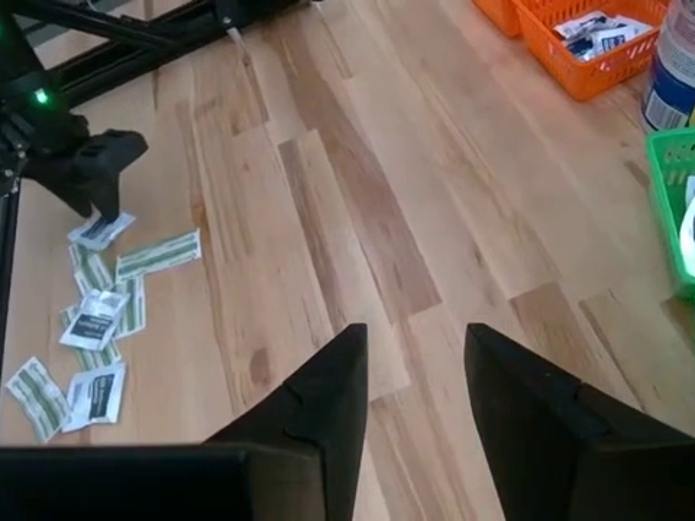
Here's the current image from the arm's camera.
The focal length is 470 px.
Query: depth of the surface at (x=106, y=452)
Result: 1.4 in
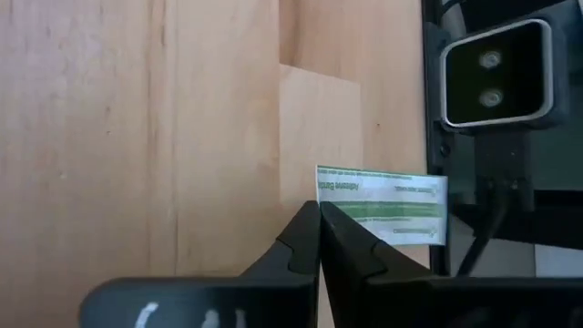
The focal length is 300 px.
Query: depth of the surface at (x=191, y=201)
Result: 3.3 in
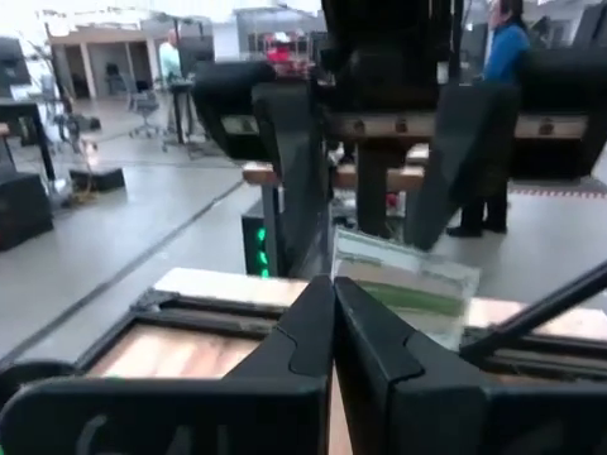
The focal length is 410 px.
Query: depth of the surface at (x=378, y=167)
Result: 8.8 in
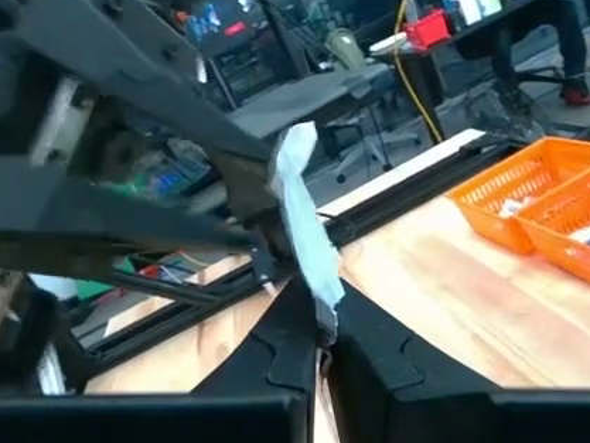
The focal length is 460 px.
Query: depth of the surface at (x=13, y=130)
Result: 5.2 in
